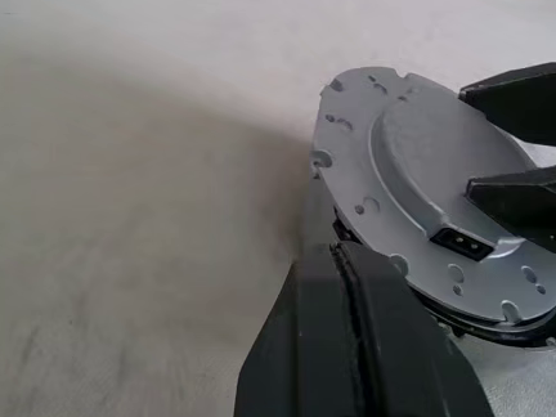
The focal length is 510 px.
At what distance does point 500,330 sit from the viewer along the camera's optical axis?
12.1 cm

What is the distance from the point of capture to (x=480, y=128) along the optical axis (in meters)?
0.163

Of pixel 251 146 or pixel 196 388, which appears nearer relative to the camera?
pixel 196 388

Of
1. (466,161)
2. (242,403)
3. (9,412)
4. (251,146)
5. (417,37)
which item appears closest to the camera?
(242,403)

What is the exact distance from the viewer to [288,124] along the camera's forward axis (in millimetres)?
201

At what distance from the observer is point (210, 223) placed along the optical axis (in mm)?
156

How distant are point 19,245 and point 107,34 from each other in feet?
0.353

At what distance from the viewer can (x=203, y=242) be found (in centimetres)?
15.0

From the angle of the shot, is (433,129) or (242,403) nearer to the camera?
(242,403)

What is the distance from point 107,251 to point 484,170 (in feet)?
0.356

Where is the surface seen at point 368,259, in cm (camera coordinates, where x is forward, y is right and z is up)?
(8.3, 1.5, -0.8)

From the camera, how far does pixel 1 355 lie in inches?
4.44

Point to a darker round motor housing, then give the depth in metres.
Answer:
[536,326], 0.125 metres

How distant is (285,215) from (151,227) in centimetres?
4.4

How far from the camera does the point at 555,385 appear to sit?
0.502 feet

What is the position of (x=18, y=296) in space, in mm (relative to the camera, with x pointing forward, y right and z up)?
(123, -64, -22)

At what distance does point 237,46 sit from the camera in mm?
227

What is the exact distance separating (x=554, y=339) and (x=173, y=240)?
105 mm
